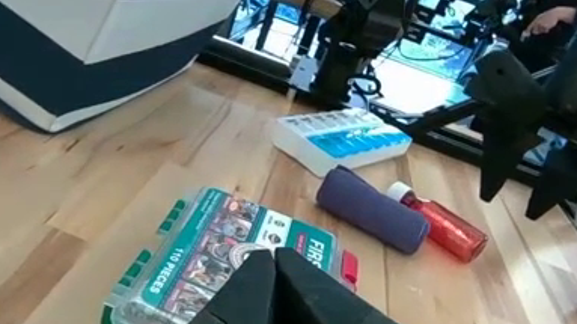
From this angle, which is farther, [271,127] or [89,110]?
[271,127]

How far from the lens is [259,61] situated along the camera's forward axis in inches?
31.94

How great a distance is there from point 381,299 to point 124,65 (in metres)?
0.313

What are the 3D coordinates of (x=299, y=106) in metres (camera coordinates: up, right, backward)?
(0.085, 0.014, -0.763)

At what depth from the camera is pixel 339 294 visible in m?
0.081

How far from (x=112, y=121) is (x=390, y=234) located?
1.006 feet

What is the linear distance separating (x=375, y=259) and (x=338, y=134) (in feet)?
0.650

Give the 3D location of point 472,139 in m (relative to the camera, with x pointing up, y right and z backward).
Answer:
(0.035, 0.291, -0.821)

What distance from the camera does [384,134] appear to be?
67.6 centimetres

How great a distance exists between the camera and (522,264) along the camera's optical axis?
0.558 meters

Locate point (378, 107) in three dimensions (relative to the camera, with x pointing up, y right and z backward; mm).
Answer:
(87, 143, -813)

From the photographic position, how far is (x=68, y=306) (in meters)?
0.282

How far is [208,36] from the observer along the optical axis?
588 millimetres

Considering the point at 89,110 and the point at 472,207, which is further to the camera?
the point at 472,207

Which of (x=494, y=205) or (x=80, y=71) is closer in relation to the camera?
(x=80, y=71)

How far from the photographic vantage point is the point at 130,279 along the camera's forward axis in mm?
265

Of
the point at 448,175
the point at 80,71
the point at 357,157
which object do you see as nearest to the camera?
the point at 80,71

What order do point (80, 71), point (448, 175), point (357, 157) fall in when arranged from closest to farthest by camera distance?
point (80, 71) < point (357, 157) < point (448, 175)

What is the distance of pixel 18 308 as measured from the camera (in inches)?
10.51

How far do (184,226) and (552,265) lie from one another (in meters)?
0.460

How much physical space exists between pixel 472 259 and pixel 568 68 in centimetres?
19.9

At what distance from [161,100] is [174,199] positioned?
0.215m

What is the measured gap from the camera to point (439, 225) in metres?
0.520
